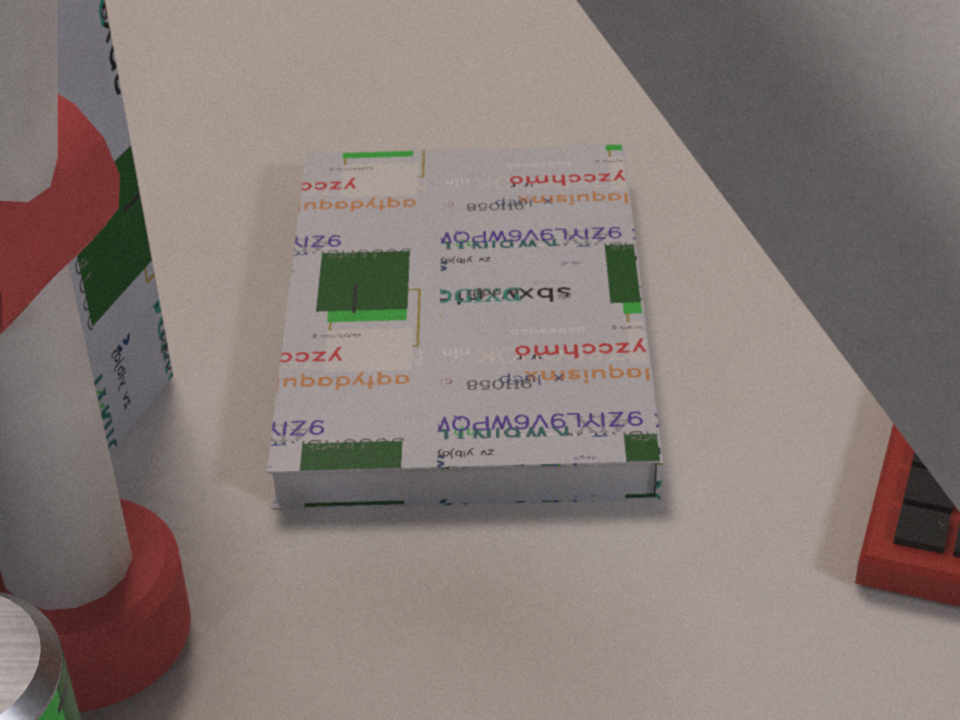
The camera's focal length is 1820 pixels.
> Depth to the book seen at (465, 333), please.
roughly 26.5 inches
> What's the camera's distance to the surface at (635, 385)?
roughly 25.5 inches
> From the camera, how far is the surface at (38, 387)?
roughly 19.6 inches
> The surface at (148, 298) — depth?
roughly 25.8 inches
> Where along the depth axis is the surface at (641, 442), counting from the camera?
roughly 24.6 inches
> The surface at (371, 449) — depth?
roughly 24.6 inches
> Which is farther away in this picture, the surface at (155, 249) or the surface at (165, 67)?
the surface at (165, 67)
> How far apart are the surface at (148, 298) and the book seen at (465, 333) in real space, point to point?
roughly 4.6 inches
